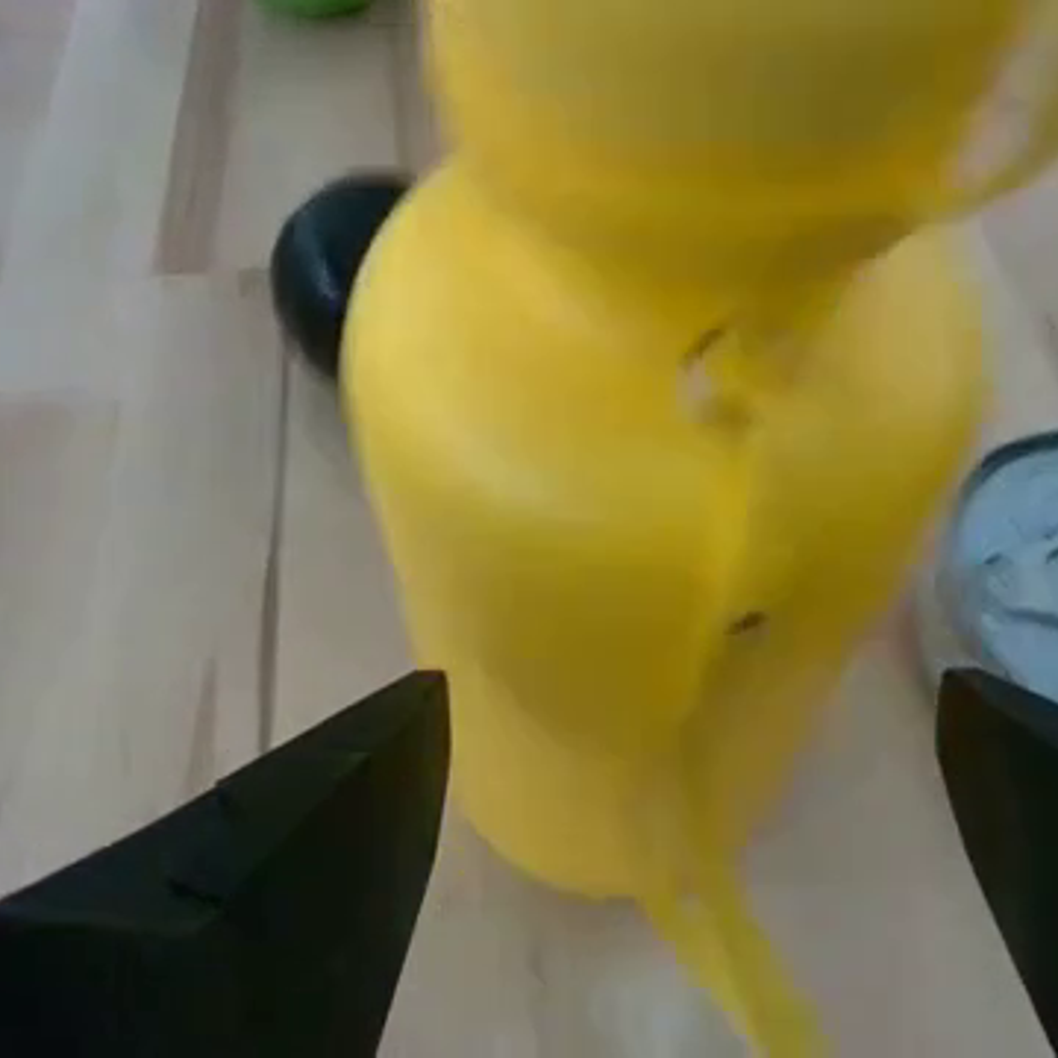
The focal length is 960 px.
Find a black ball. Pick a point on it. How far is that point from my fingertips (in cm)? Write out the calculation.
Where the fingertips would meet: pixel (701, 704), depth: about 11.0 cm
Black ball: pixel (327, 236), depth: about 23.1 cm
Ahead = object depth - fingertip depth = 23.1 - 11.0 = 12.1 cm
Right of the fingertips: about -8.0 cm
Down from the fingertips: about -9.2 cm
Distance = sqrt(ahead^2 + right^2 + down^2) = sqrt(12.1^2 + (-8.0)^2 + (-9.2)^2) = 17.2 cm
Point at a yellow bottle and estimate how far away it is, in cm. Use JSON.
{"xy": [668, 362], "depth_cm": 8.4}
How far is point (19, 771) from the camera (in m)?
0.202
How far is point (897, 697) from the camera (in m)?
0.223
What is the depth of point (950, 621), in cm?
20.9
